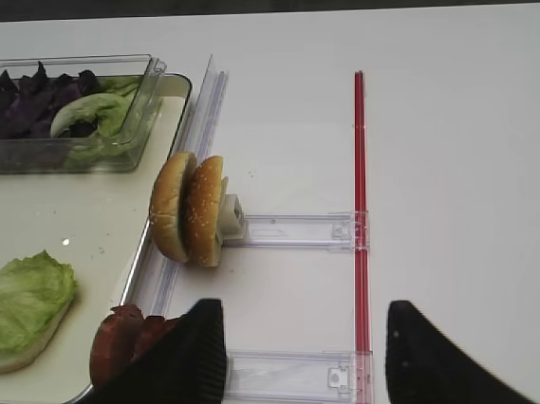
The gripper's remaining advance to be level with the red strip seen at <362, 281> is 9.1 in.
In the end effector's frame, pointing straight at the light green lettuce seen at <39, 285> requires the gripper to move down.
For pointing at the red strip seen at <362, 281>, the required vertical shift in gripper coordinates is down.
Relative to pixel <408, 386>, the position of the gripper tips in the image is higher.
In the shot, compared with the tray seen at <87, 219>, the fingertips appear lower.
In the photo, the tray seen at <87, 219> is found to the left of the gripper.
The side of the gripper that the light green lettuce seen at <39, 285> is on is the left.
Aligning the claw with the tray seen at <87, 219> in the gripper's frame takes 8.0 in to the left and 3.8 in down.
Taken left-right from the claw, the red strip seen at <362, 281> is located 1.9 in to the right.
